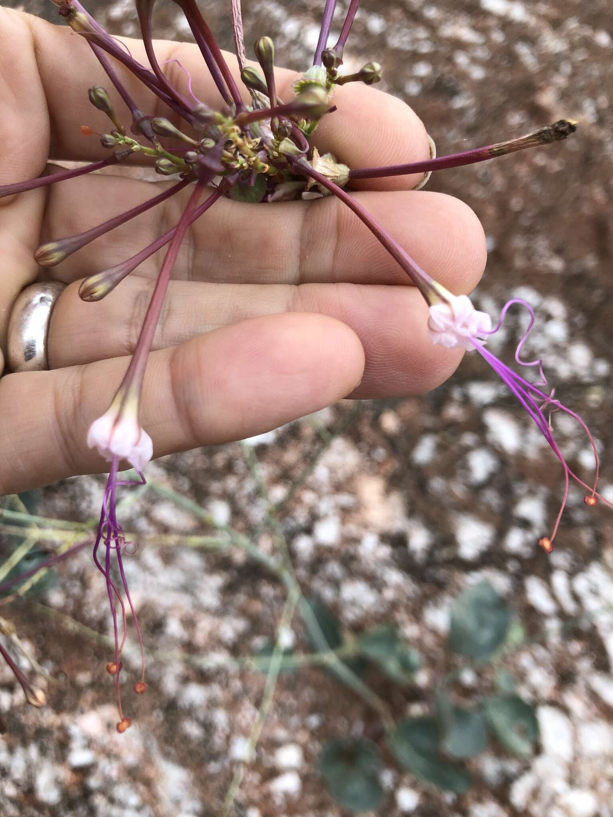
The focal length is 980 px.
1. hey which is further back, the long floral tube at (x=473, y=154) or the plain metal band ring at (x=32, y=326)
The plain metal band ring
2. What's the grasp width for the pink flower at (x=121, y=438)?
0.5 inches
3. how long is the reddish purple stem at (x=109, y=225) actually, not in the image
1.4 inches
4. Is the long floral tube at (x=473, y=154) or the plain metal band ring at (x=32, y=326) the larger object?
The long floral tube
